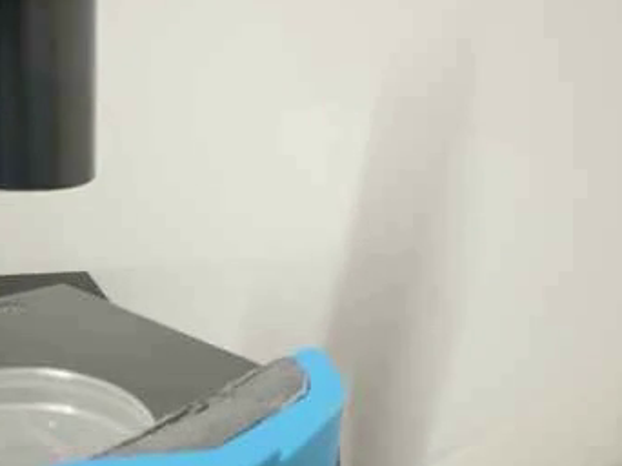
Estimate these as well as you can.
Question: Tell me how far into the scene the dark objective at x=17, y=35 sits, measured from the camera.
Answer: Depth: 20.8 cm.

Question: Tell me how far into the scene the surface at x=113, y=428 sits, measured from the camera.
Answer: Depth: 23.3 cm.

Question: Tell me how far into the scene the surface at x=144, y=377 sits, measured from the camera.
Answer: Depth: 27.5 cm.

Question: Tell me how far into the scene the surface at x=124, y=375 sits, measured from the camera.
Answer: Depth: 27.5 cm.

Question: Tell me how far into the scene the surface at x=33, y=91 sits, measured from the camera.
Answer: Depth: 21.2 cm.

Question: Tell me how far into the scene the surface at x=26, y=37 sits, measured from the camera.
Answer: Depth: 20.9 cm.

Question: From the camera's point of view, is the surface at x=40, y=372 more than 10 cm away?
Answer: Yes.

